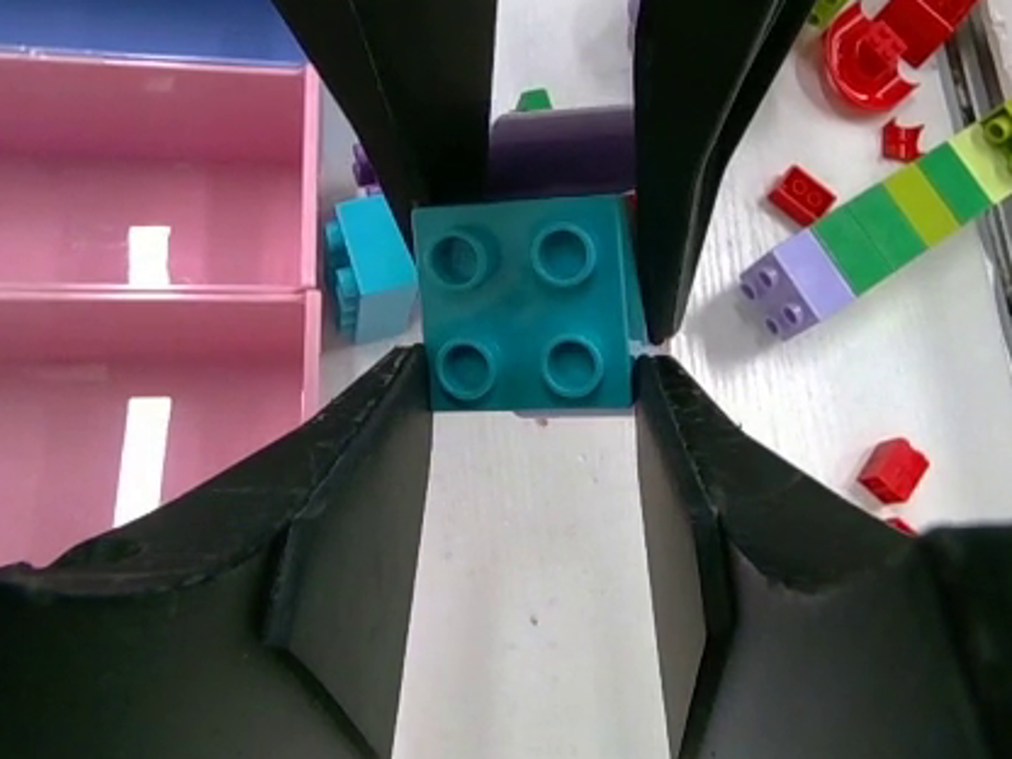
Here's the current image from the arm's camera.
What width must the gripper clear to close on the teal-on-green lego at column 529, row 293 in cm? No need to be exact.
3 cm
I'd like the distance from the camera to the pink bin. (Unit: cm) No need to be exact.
27 cm
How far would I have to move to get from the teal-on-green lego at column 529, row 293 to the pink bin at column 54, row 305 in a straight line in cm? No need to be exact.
19 cm
